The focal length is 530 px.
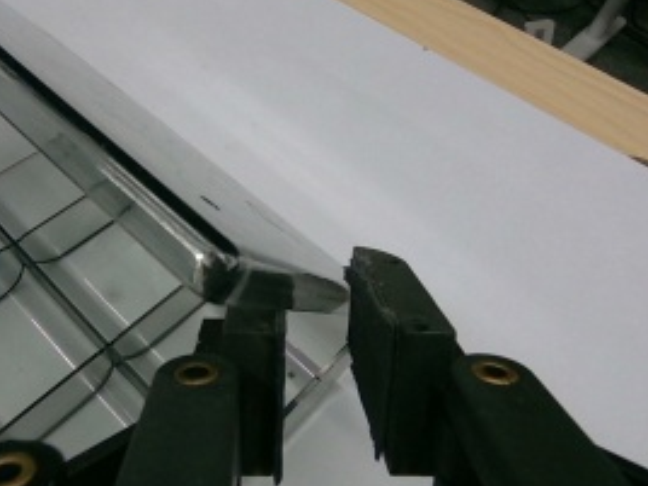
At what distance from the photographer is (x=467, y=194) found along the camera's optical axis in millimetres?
268

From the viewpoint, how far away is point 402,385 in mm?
77

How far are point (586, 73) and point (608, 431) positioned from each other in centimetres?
25.8

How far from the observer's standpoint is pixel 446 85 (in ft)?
1.03

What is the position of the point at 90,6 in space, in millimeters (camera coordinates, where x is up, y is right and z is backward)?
(147, -144, -315)

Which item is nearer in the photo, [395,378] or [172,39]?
[395,378]

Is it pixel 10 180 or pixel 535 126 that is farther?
pixel 535 126

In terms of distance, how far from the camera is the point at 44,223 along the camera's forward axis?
219mm

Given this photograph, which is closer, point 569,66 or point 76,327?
point 76,327

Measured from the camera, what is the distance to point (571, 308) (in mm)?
238

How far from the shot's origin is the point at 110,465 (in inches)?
2.48

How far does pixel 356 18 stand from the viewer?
13.42 inches

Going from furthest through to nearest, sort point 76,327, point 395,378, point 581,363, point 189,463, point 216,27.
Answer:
1. point 216,27
2. point 581,363
3. point 76,327
4. point 395,378
5. point 189,463

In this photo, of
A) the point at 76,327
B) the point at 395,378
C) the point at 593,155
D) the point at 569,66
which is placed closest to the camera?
the point at 395,378

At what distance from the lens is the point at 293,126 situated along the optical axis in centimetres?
27.9

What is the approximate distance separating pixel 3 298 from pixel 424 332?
19.0 cm

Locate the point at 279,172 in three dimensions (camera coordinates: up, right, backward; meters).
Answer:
(0.034, -0.023, -0.259)

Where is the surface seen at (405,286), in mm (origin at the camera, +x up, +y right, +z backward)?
(-8, 14, -92)

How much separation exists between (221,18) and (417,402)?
0.30 metres

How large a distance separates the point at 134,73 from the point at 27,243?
120 mm

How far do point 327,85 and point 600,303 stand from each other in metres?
0.18

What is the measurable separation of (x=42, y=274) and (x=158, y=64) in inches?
5.78

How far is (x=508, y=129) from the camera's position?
0.982 ft
